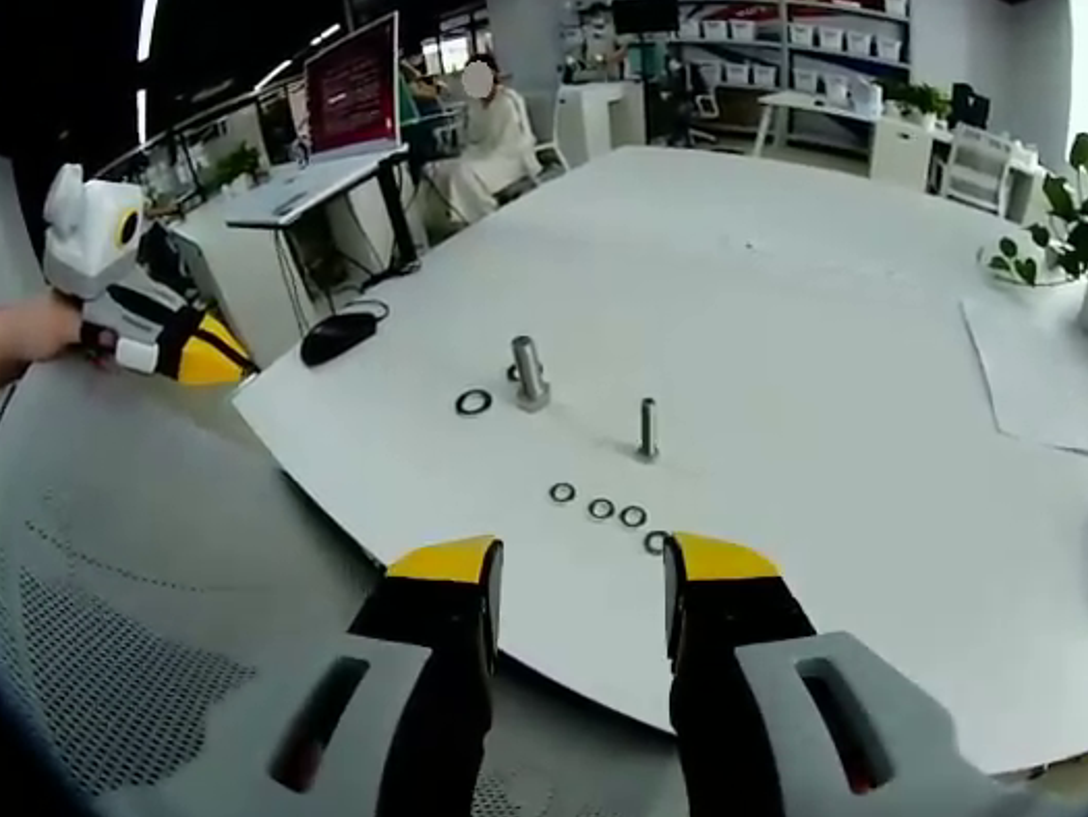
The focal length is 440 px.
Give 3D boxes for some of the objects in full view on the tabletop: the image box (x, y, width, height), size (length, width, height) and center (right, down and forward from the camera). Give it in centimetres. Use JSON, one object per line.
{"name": "metal bolt", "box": [512, 336, 37, 77], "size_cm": [2.6, 1.4, 6.4], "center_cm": [-1.4, -2.5, 37.7]}

